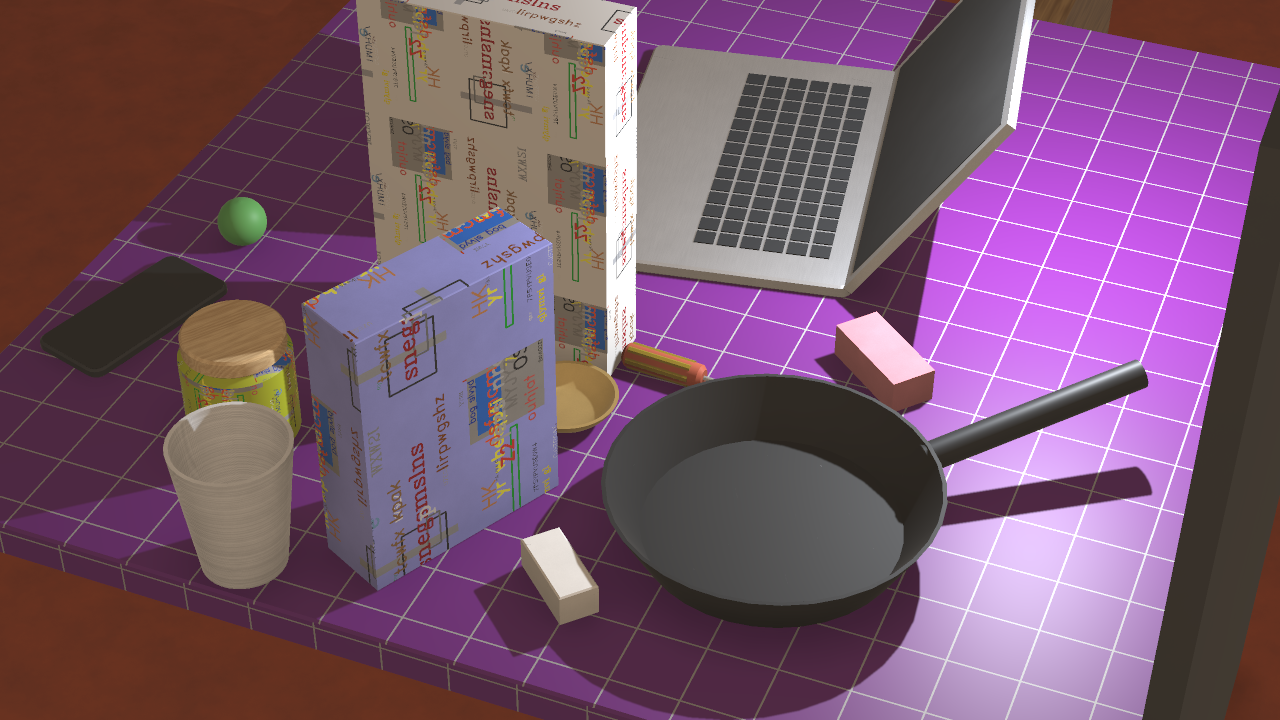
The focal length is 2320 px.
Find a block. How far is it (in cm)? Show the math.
Pixel: (884, 361)
Endpoints: (847, 322), (922, 401)
Span in pixels = √((922 − 847)² + (401 − 322)²) = 109 px
True span ≈ 8.7 cm
Distance = focal length × true span ÷ span in pixels = 2320 × 8.7 ÷ 109 = 185.2 cm
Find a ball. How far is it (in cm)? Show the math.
Pixel: (242, 221)
Endpoints: (225, 204), (259, 238)
Span in pixels = √((259 − 225)² + (238 − 204)²) = 48 px
True span ≈ 3.9 cm
Distance = focal length × true span ÷ span in pixels = 2320 × 3.9 ÷ 48 = 188.5 cm
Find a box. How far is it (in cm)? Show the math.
Pixel: (512, 141)
Endpoints: (372, 188), (635, 188)
Span in pixels = 635 − 372 = 263 px
True span ≈ 20.0 cm
Distance = focal length × true span ÷ span in pixels = 2320 × 20.0 ÷ 263 = 176.4 cm
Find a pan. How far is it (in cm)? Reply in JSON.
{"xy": [798, 489], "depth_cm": 166.7}
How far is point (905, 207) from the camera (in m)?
1.819
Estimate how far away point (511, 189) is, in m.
1.690
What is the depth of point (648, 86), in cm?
207.2
